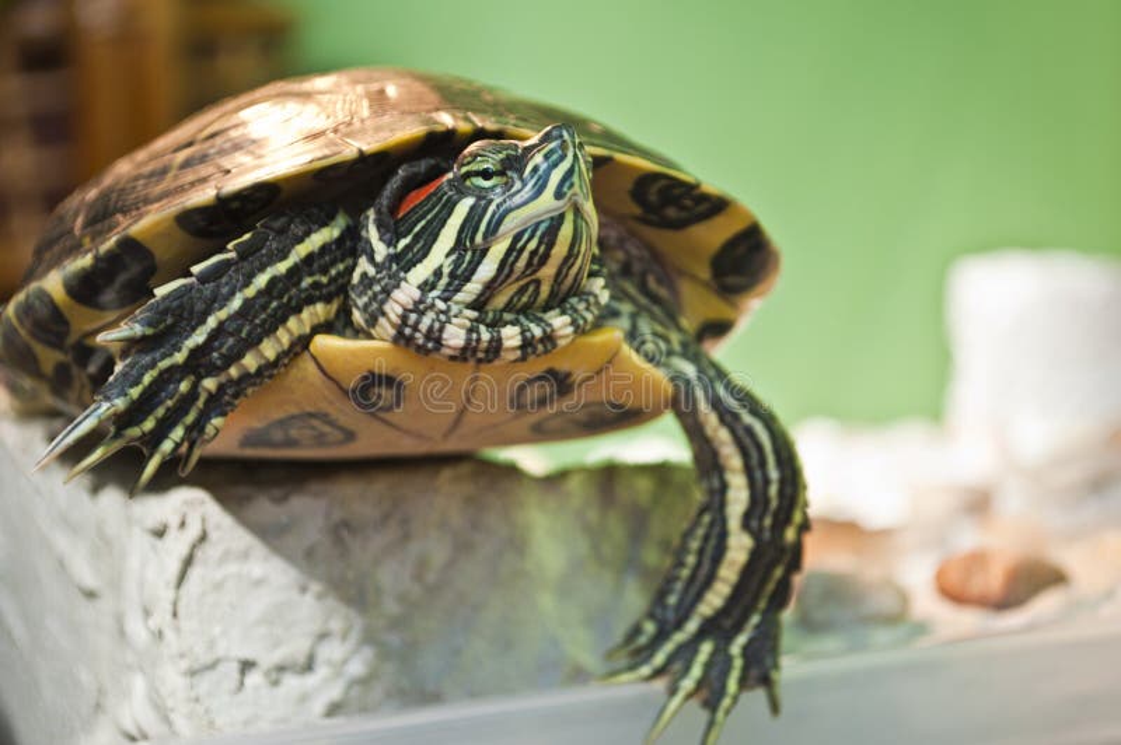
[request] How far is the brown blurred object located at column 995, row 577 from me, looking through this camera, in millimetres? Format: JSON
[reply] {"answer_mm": 395}
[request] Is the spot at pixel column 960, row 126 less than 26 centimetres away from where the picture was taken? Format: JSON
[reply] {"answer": false}
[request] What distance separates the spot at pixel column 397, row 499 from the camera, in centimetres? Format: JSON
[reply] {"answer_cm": 35.1}
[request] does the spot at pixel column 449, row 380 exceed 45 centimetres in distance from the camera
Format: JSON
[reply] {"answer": false}
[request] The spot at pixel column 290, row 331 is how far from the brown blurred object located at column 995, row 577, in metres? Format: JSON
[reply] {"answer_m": 0.190}
